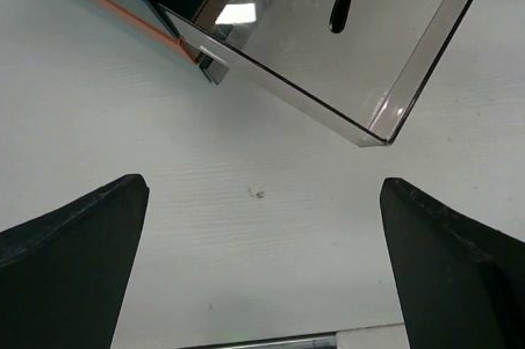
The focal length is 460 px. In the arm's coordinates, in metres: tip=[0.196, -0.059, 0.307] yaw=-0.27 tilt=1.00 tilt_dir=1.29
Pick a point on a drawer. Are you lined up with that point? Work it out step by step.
Drawer: pixel (358, 79)
Going straight down, the gripper lands at: (268, 185)
Gap right in the picture ≈ 0.089 m
Gap up in the picture ≈ 0.107 m
Picture right, in the arm's axes = (cos(yaw), sin(yaw)) = (cos(-0.27), sin(-0.27)) = (0.964, -0.267)
Picture up, in the arm's axes = (-sin(yaw), cos(yaw)) = (0.267, 0.964)
Move = gap right × picture right + gap up × picture up = 0.089 × (0.964, -0.267) + 0.107 × (0.267, 0.964) = (0.114, 0.079) m
Target = tip + move = (0.196, -0.059) + (0.114, 0.079) = (0.310, 0.020) m
Length of the move = √(0.114² + 0.079²) = 0.139 m
Lined up (within 0.02 m)? 0.139 ≥ 0.02, so no
